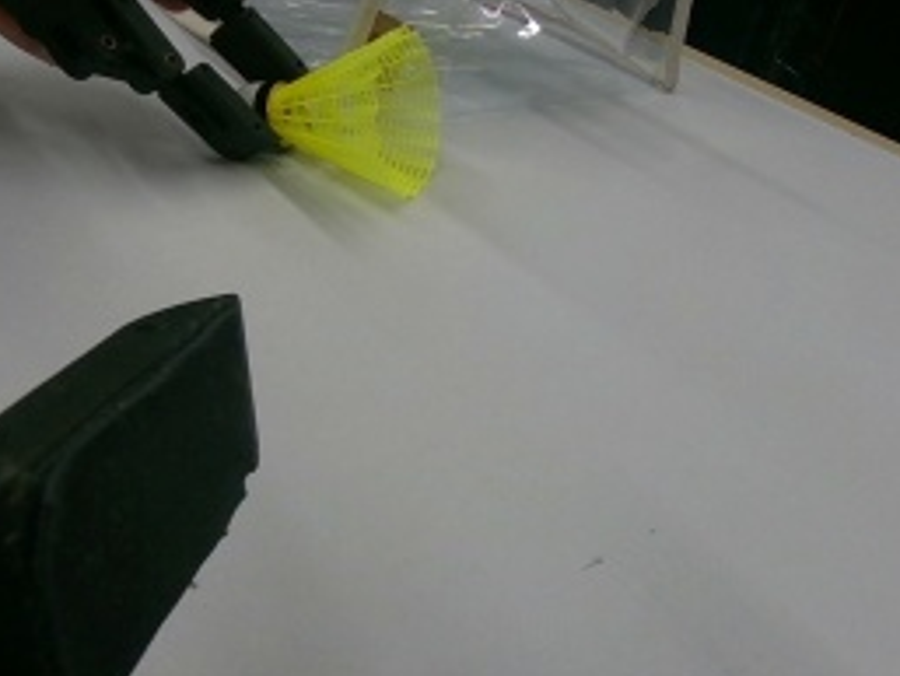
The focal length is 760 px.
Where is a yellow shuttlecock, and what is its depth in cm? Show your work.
Pixel: (351, 113)
Opposite edges: (336, 60), (399, 193)
Apparent span = √((399 − 336)² + (193 − 60)²) = 147 px
Real span ≈ 5.4 cm
Depth = focal length × real span / apparent span = 760 × 5.4 / 147 = 27.9 cm
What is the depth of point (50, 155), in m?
0.275
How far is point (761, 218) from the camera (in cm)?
35.4
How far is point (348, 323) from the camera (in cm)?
23.0
